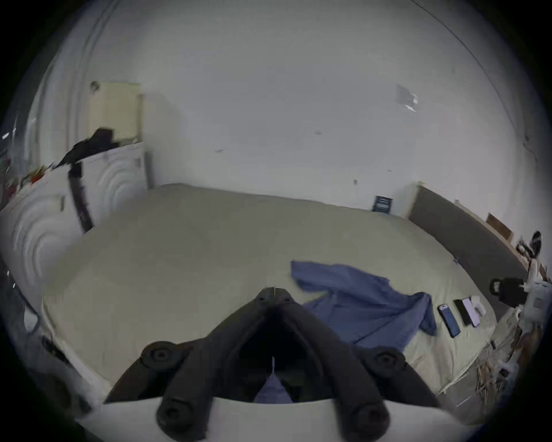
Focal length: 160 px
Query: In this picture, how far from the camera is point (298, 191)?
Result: Around 112.6 cm.
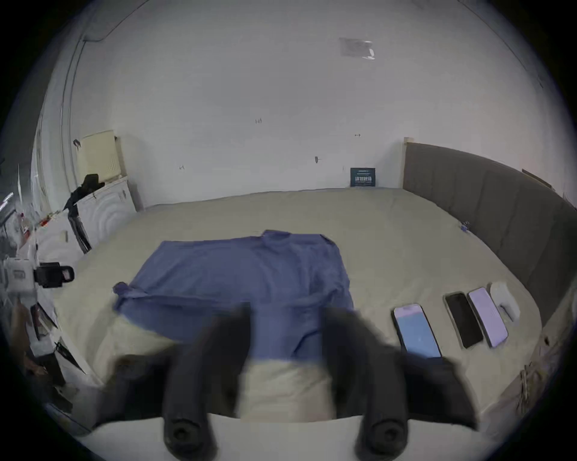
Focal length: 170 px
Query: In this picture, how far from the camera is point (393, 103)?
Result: Around 75.7 cm.
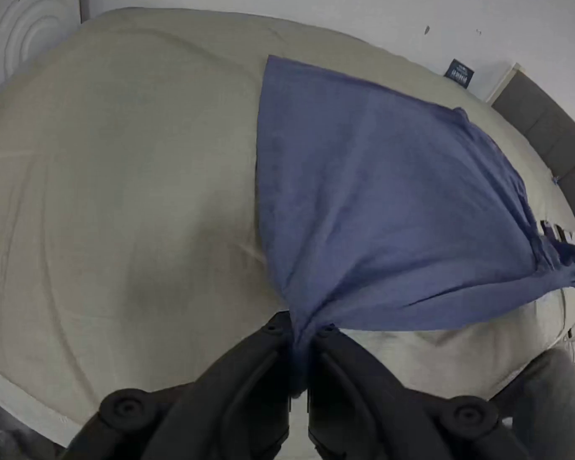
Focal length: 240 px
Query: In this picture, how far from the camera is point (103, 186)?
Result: Around 17.9 cm.
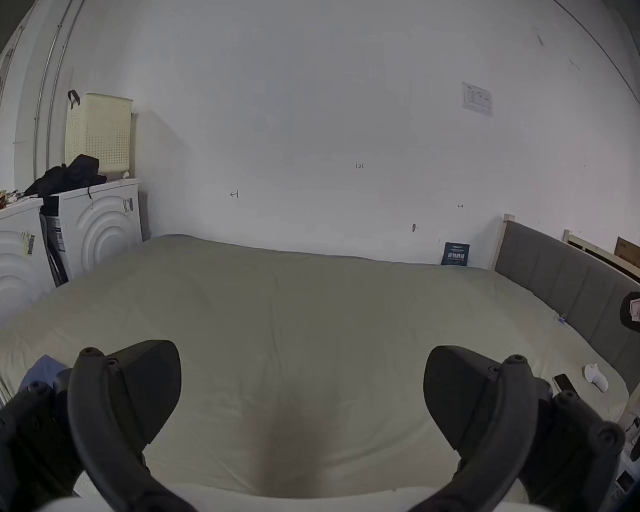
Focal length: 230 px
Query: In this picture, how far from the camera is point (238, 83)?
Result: Around 93.1 cm.
